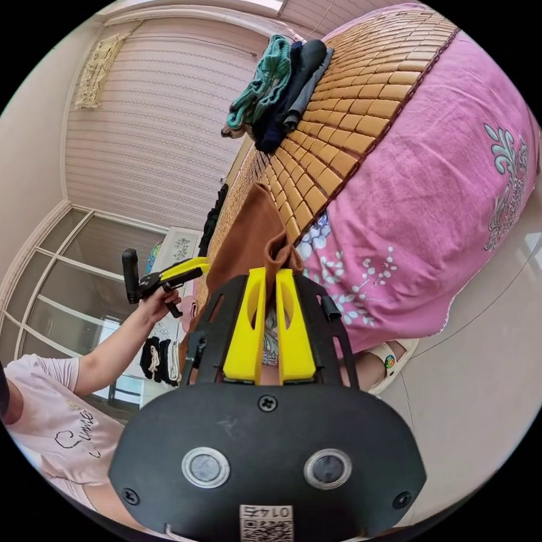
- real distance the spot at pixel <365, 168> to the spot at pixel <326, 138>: 4.1 inches.
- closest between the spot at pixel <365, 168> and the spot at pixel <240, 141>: The spot at pixel <365, 168>.
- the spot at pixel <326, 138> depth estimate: 7.1 inches.
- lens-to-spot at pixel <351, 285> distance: 5.2 inches.
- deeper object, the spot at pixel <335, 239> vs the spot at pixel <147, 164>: The spot at pixel <147, 164>.
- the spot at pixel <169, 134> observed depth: 52.9 inches.
